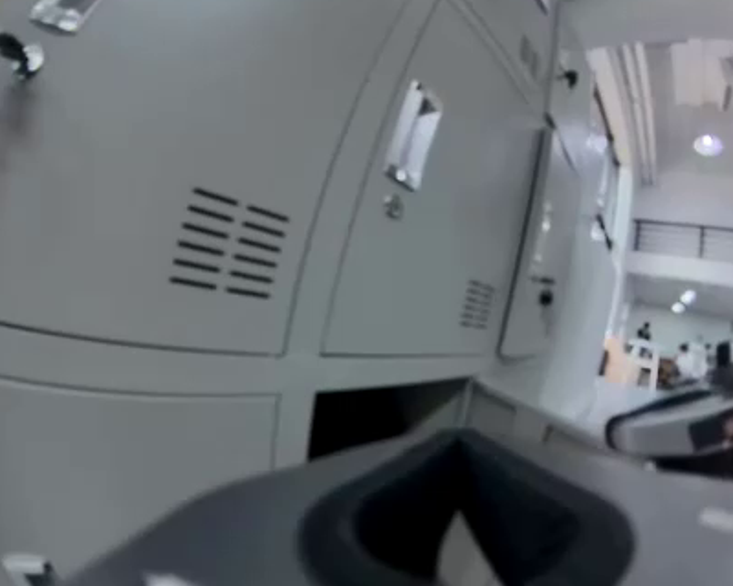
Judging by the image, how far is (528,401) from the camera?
0.282 m

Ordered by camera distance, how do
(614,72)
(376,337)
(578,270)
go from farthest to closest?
1. (614,72)
2. (578,270)
3. (376,337)

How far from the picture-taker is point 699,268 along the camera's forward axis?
2.838m

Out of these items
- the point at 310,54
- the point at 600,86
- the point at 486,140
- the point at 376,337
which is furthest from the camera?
the point at 600,86

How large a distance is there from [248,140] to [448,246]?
21.8 centimetres

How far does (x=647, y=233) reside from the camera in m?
3.820

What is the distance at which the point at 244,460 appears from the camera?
206 millimetres

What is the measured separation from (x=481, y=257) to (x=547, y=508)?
12.87 inches

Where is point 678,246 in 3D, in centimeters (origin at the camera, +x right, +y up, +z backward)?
(614.6, 102.4, -322.7)

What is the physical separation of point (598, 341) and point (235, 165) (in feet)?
3.429

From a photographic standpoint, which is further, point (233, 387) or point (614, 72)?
point (614, 72)

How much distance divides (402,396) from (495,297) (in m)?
0.269

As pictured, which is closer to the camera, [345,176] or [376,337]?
[345,176]

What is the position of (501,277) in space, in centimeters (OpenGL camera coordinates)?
(19.7, 2.4, -37.3)

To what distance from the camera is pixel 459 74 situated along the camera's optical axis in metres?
0.264

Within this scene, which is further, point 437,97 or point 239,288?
point 437,97

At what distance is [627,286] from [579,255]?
631.1 centimetres

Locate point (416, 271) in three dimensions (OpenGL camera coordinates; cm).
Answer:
(5.1, 2.2, -27.9)

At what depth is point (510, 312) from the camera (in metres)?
0.391

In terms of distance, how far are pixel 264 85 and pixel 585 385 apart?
3.496 feet

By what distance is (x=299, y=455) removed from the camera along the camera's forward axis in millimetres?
233

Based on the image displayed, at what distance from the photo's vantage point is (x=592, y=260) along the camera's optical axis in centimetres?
54.7

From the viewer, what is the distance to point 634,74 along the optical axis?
219.1cm
